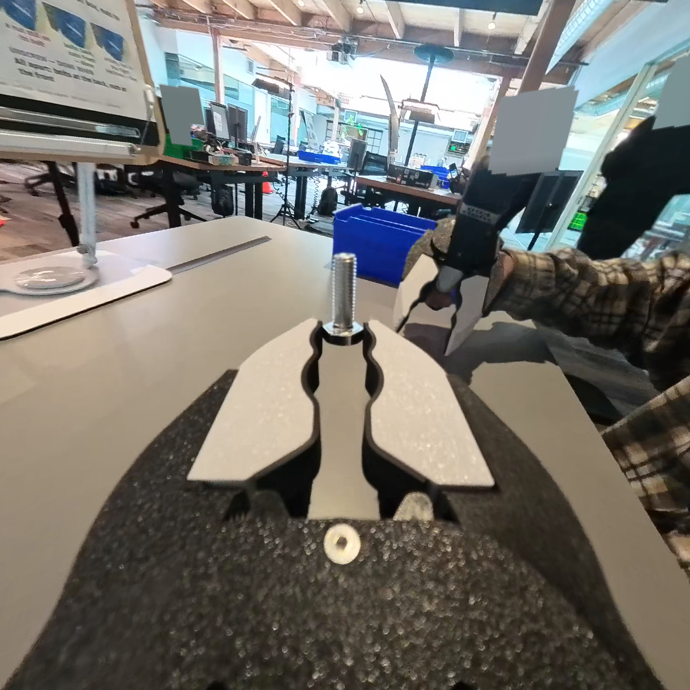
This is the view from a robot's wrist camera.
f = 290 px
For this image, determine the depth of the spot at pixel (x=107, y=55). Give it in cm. About 31.7 cm.
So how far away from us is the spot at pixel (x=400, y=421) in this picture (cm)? About 7.8 cm.
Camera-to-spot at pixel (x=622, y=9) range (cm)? About 387.2 cm.
